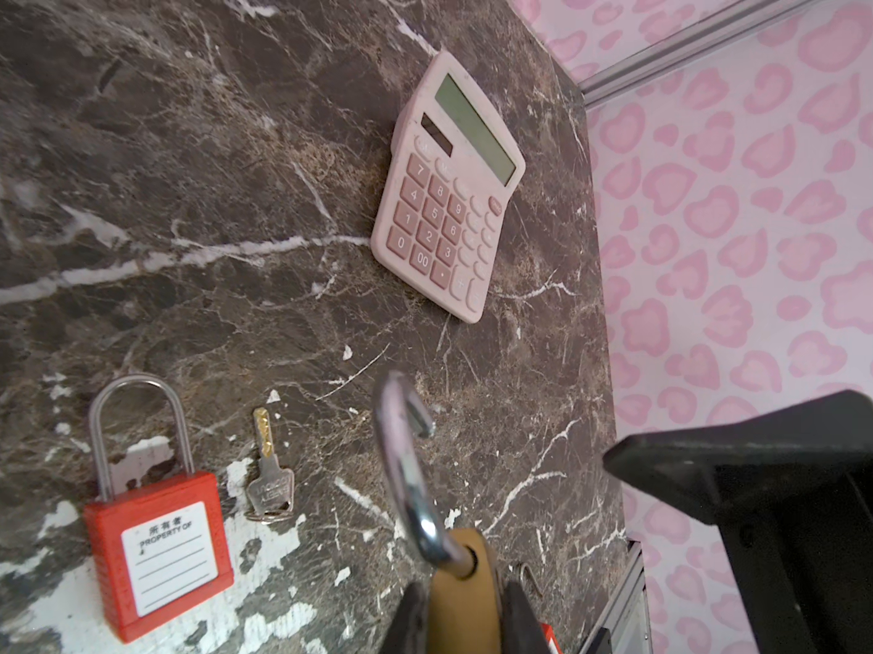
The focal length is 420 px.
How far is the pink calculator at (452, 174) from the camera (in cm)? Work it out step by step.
Real span ≈ 15.0 cm
Opposite edges: (418, 290), (478, 86)
Span in pixels = √((478 - 418)² + (290 - 86)²) = 213 px
Distance = focal length · real span / span in pixels = 420 · 15.0 / 213 = 29.6 cm
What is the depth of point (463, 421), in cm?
33.9
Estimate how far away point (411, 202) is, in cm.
27.7
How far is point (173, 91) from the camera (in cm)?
18.5
